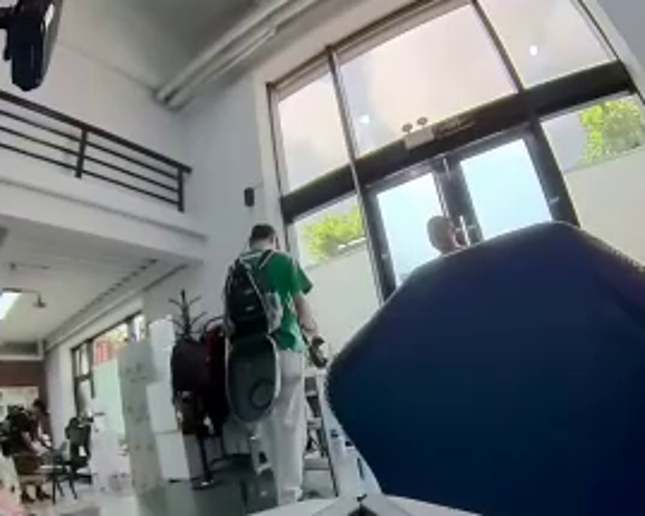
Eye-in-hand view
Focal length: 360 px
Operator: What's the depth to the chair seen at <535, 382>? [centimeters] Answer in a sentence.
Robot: The z-distance from the camera to the chair seen at <535, 382> is 33.7 centimeters.
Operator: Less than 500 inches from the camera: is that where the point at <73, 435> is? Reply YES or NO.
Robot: YES
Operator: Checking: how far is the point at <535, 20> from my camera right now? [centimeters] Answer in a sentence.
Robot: The depth of the point at <535, 20> is 298.0 centimeters.
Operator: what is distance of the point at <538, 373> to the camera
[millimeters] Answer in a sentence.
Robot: The depth of the point at <538, 373> is 338 millimeters.
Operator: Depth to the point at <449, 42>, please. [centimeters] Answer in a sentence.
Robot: From where the picture was taken, the point at <449, 42> is about 343.3 centimeters away.
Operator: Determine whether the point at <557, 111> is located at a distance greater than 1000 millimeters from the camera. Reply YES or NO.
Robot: YES
